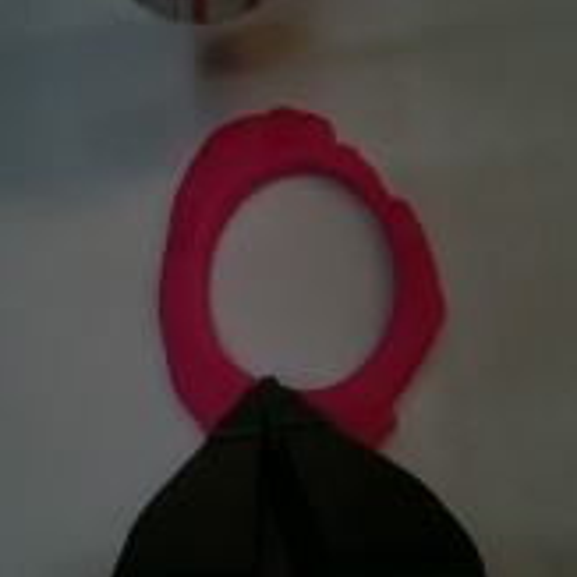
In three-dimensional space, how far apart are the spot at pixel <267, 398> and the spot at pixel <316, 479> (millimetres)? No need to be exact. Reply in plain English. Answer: Close to 42 mm.
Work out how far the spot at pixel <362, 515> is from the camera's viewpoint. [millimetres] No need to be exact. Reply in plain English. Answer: It's 85 mm away.
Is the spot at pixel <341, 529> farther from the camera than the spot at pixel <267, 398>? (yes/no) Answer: No
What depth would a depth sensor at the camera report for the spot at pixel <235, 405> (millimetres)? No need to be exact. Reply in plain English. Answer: That's 137 mm.
